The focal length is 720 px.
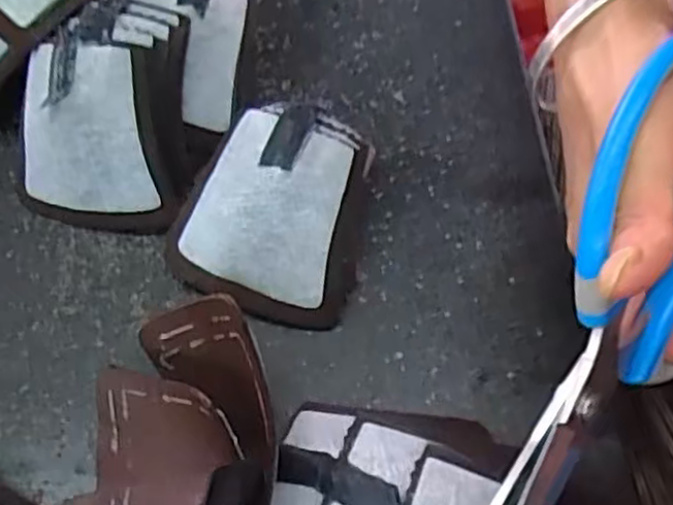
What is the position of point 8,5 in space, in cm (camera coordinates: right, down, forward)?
(-13.5, -10.1, 29.7)

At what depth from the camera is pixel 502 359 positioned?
0.291 m

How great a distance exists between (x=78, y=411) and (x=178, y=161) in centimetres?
12.0

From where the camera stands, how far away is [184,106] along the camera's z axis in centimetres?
32.6

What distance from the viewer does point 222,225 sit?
0.946ft

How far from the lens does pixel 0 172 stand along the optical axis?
0.342 meters

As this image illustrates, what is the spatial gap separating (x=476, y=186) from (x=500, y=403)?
103 mm

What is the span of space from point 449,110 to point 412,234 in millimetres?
74

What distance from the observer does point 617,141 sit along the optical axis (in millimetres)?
217

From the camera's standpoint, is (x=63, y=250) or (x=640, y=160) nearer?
(x=640, y=160)

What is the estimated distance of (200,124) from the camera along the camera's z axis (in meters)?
0.332

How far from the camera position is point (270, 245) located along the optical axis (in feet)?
0.932

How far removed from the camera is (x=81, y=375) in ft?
0.950

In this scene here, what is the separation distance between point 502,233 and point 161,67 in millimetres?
164

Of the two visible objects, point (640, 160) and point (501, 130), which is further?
point (501, 130)

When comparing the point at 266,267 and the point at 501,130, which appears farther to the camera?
the point at 501,130

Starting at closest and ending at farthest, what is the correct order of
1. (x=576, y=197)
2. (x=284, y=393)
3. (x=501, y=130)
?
1. (x=576, y=197)
2. (x=284, y=393)
3. (x=501, y=130)

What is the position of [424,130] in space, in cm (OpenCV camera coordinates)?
(4.2, -5.8, 35.2)

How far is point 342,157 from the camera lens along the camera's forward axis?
0.944 ft

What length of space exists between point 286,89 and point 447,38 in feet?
0.290

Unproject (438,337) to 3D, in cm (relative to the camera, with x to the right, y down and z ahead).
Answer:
(4.1, 3.5, 29.7)

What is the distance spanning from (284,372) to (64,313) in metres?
0.099

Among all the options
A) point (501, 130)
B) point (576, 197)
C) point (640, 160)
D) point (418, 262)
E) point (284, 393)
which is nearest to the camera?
point (640, 160)
